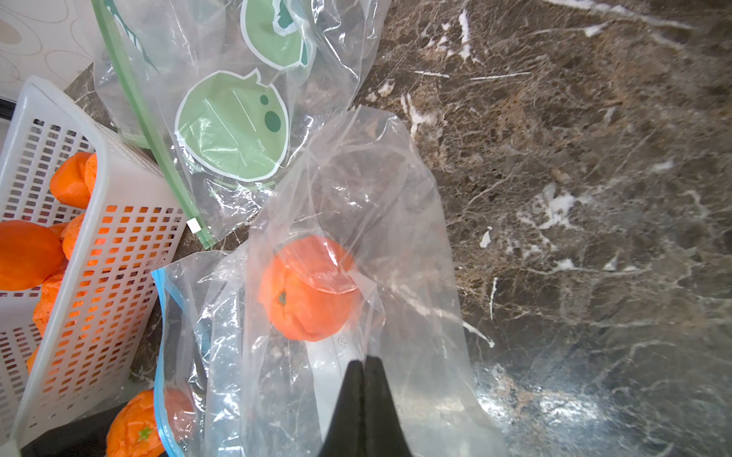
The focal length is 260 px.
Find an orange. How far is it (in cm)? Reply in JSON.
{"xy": [69, 189], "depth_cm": 31.9}
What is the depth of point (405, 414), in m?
0.196
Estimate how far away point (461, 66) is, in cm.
20.2
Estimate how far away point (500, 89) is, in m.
0.188
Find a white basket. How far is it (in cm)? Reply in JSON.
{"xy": [133, 219], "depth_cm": 24.8}
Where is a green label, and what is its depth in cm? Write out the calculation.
Position in the image: (232, 122)
Endpoints: (175, 128), (288, 123)
Size in the image = sqrt((288 - 175)**2 + (128 - 123)**2) = 113 px
Real size ~ 10.4 cm
Depth = focal length * real size / size in the image = 260 * 10.4 / 113 = 23.9 cm
